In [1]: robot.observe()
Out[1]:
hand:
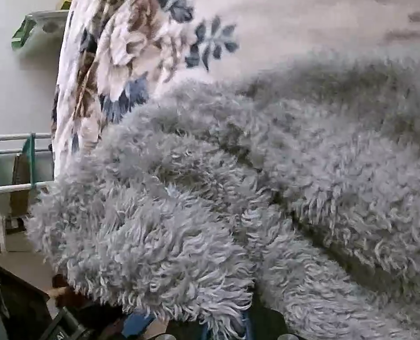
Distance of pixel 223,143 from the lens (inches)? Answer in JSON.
{"answer_in": 4.5}
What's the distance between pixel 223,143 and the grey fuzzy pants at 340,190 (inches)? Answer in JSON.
{"answer_in": 2.0}
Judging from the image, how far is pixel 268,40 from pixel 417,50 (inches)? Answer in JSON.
{"answer_in": 2.8}
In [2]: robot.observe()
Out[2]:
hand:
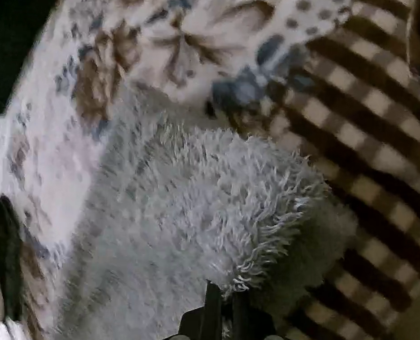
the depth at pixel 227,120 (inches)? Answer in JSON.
{"answer_in": 8.4}
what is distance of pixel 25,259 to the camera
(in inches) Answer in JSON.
{"answer_in": 18.1}
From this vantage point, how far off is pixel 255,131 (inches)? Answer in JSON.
{"answer_in": 7.8}
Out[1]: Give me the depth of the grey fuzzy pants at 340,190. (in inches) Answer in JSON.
{"answer_in": 3.5}
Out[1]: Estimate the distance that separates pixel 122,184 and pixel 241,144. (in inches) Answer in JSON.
{"answer_in": 2.2}
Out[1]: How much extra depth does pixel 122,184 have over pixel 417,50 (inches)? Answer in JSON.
{"answer_in": 1.7}
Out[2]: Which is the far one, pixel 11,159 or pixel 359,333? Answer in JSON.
{"answer": "pixel 11,159"}
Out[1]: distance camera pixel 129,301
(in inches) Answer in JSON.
{"answer_in": 3.8}
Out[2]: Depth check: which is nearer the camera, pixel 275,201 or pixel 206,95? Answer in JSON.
{"answer": "pixel 275,201"}
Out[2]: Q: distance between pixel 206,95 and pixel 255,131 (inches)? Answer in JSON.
{"answer_in": 2.3}
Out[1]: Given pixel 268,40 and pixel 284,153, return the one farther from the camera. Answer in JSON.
{"answer": "pixel 268,40"}
